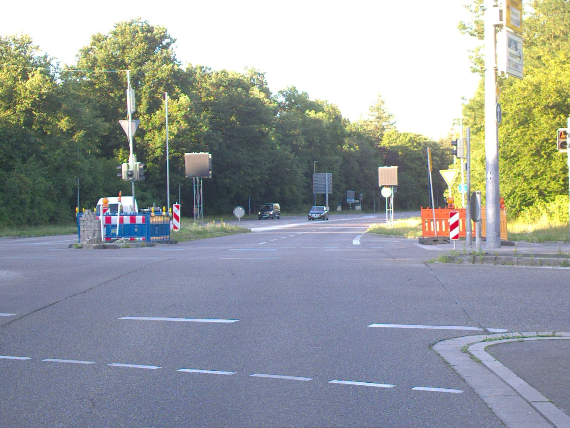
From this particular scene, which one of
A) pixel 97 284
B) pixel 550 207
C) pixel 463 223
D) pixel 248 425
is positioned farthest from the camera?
pixel 550 207

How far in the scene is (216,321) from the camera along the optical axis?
45.9 feet

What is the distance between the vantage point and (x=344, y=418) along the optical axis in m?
8.16

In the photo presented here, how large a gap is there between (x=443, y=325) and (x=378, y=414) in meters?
5.03

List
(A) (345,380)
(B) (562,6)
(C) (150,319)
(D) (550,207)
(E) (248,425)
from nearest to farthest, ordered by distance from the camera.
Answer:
(E) (248,425)
(A) (345,380)
(C) (150,319)
(D) (550,207)
(B) (562,6)

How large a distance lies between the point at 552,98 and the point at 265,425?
5430cm

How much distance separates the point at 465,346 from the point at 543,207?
48.0 meters

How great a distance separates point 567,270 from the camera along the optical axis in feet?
70.4

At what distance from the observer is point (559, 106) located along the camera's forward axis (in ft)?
202

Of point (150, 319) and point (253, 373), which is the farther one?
point (150, 319)

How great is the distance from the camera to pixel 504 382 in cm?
965

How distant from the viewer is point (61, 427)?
25.9 ft

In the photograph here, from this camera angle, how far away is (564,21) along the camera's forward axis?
254ft

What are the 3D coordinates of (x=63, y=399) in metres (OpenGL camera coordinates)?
(-1.64, -1.36, -9.04)

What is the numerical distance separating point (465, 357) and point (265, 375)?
2.13m

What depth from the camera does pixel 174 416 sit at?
8.22m

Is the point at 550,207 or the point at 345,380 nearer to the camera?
the point at 345,380

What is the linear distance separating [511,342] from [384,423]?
4472mm

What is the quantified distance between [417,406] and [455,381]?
1086mm

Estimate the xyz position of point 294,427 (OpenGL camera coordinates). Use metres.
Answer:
(0.06, -1.36, -7.86)

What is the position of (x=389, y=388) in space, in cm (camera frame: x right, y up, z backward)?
(79, -131, -922)

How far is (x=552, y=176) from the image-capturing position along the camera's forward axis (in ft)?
195

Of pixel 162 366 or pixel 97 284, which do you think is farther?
pixel 97 284
